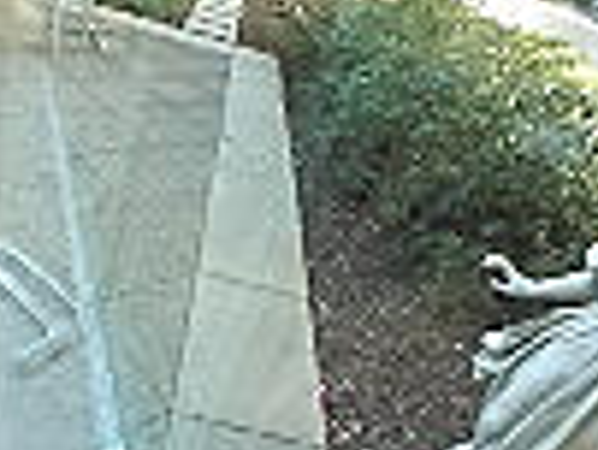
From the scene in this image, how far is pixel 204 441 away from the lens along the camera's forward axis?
1.512 meters

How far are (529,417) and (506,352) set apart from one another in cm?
17.3

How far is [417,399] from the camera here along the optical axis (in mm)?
1843

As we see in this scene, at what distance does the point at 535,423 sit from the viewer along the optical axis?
1095mm

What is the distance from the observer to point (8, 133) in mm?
441

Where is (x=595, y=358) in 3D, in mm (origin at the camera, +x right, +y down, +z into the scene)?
(535, 244, 1045)

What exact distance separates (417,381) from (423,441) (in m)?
0.186

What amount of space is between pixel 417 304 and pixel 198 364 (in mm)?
771

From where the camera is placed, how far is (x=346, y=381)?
1827mm

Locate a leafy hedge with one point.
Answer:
[452,103]

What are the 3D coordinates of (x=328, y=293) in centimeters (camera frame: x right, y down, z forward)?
(10.1, 24.5, 194.3)

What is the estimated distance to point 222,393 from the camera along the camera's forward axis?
1640 millimetres

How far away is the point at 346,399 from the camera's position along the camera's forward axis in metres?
1.799

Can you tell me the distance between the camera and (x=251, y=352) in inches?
70.08
